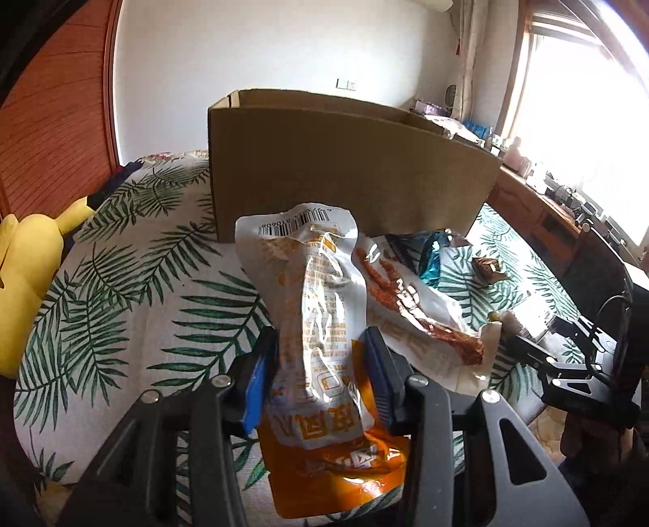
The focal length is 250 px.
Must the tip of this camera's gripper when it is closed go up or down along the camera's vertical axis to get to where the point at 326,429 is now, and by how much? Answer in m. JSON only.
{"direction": "down", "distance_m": 0.026}

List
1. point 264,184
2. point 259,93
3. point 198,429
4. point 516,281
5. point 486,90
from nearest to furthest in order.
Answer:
point 198,429 < point 264,184 < point 516,281 < point 259,93 < point 486,90

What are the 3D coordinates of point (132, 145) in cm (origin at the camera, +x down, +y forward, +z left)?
(-103.1, 142.5, 158.6)

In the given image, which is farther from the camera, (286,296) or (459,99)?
(459,99)

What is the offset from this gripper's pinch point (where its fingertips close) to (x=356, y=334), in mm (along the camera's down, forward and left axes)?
(-6, -23, -15)

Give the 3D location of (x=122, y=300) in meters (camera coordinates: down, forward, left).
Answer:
(0.025, 0.147, 0.156)

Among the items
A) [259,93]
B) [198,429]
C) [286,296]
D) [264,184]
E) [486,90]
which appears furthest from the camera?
[486,90]

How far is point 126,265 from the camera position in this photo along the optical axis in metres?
0.173

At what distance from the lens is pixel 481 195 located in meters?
0.242

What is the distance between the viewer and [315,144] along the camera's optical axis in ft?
0.548

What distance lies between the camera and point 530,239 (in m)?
0.946

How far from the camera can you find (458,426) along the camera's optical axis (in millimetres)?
62

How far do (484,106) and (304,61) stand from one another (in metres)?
1.455

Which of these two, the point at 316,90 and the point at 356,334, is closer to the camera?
the point at 356,334

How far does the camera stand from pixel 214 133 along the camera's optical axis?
14.2cm

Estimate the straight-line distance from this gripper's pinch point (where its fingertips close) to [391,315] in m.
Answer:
0.058

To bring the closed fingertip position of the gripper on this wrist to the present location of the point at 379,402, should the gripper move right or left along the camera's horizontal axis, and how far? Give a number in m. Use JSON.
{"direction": "right", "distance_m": 0.021}

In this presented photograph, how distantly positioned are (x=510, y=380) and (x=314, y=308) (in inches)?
7.12

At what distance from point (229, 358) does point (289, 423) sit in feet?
0.237

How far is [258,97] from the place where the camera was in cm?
30.1

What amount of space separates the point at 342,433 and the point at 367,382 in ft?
0.082

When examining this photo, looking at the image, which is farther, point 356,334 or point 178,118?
point 178,118

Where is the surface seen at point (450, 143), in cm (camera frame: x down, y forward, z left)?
(-11.5, 18.5, -11.6)

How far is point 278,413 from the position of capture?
0.278ft

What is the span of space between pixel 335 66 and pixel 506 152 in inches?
55.53

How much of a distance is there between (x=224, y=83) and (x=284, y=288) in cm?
201.1

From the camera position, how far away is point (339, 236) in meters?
0.125
